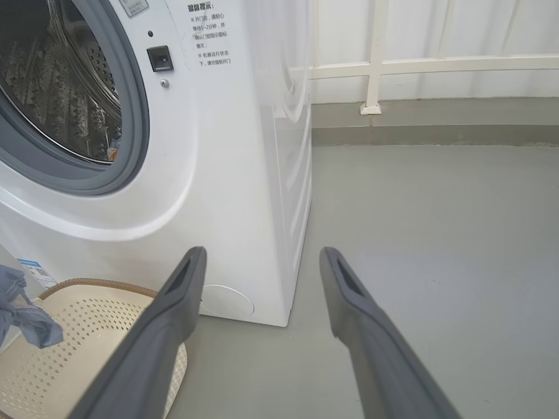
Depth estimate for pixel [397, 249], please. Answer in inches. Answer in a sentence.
Looking through the camera, pixel [397, 249] is about 25.2 inches away.
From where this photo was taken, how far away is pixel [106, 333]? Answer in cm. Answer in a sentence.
From the viewpoint of this photo, pixel [106, 333] is 51.5 centimeters away.
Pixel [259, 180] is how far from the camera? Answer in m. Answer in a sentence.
The camera sees pixel [259, 180] at a depth of 0.301 meters.
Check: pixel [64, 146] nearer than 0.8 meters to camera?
Yes.
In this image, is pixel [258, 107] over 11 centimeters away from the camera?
Yes.
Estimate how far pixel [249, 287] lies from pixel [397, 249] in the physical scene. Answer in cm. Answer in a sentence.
The distance separating pixel [397, 249] and pixel [249, 287] is roughly 36.8 centimeters.
